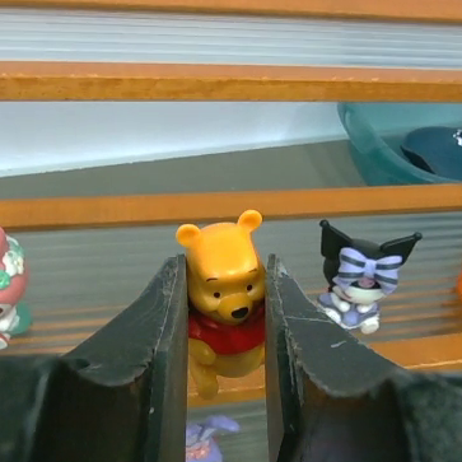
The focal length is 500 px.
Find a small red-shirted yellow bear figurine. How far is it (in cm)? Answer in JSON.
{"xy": [225, 269], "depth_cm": 12.9}
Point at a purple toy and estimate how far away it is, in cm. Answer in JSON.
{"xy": [203, 455], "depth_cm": 29.0}
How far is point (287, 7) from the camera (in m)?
0.249
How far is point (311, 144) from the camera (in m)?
0.696
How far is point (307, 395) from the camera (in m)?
0.062
